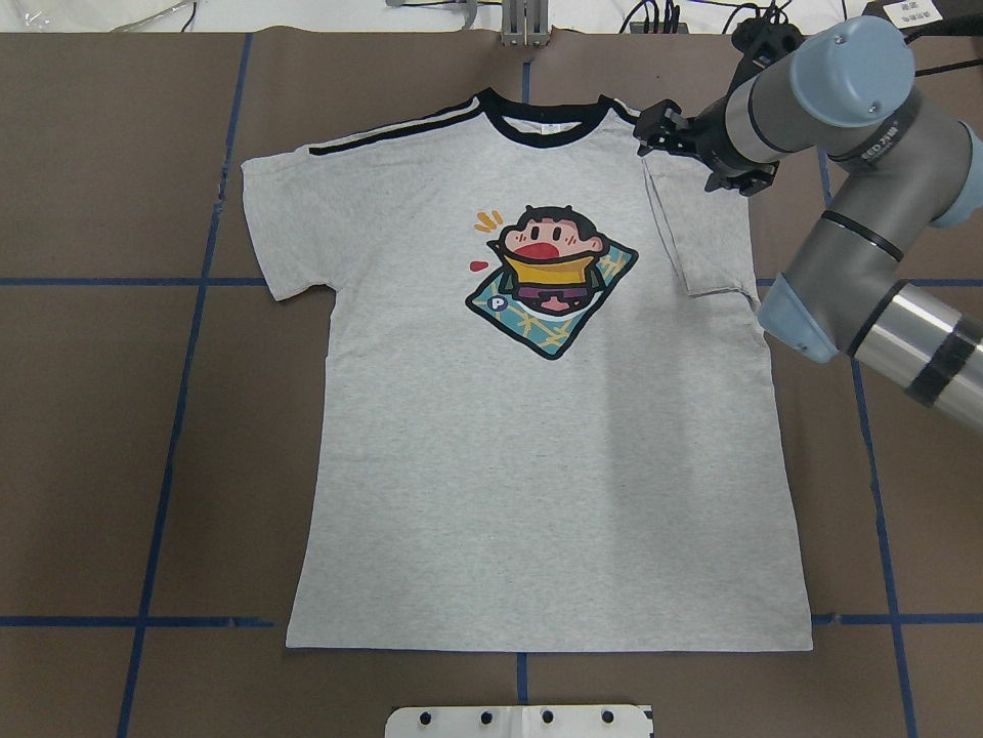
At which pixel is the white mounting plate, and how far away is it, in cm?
(584, 721), 71.1 cm
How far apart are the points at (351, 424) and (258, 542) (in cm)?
16.1
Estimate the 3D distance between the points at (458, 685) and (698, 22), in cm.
106.6
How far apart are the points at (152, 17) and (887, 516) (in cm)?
132.2
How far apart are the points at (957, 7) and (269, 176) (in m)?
1.08
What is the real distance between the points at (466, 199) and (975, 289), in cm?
65.7
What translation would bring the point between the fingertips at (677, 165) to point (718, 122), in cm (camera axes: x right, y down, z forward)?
0.7, 0.7, -16.3
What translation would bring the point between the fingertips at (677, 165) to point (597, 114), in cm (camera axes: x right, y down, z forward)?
-8.0, -11.4, 15.6
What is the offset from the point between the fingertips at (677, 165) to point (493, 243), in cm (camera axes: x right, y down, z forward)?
-21.8, 7.5, 8.7
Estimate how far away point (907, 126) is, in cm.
54.5
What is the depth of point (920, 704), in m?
0.73
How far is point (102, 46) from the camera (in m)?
1.02
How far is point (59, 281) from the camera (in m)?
0.89
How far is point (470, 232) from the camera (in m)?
0.92
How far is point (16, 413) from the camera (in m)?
0.83
